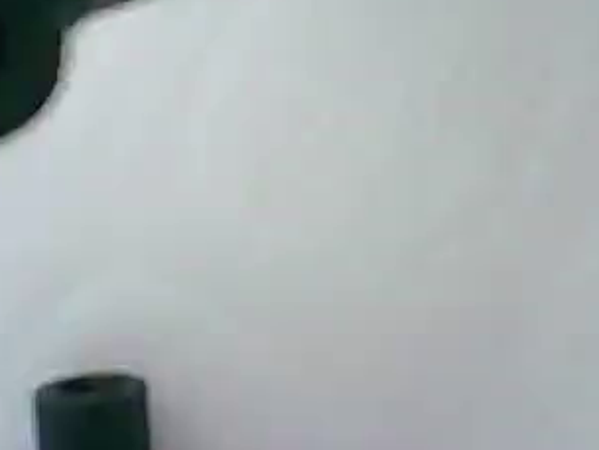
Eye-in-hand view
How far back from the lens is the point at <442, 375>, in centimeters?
32.1 centimeters

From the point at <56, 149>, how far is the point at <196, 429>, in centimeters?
11.5 centimeters

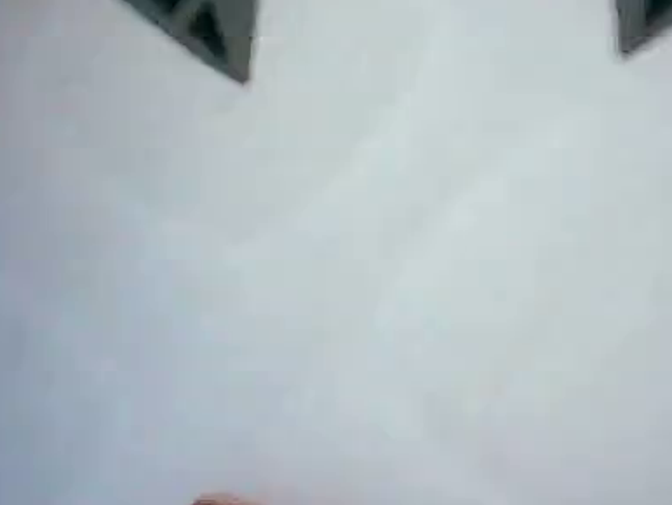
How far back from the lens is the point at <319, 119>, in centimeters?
21.1 centimeters

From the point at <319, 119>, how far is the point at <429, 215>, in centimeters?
4.2 centimeters

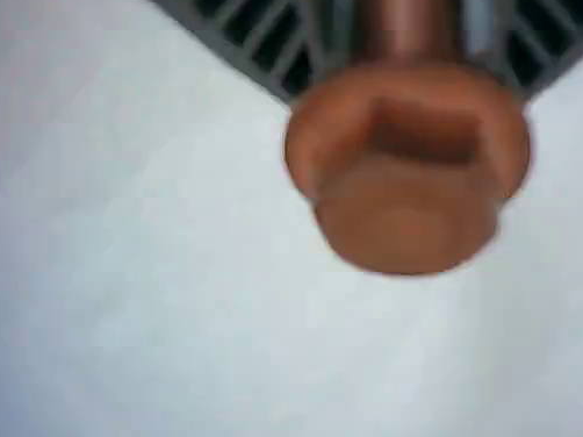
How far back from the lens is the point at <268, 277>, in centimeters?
18.0 centimeters

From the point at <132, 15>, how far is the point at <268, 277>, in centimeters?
9.1 centimeters

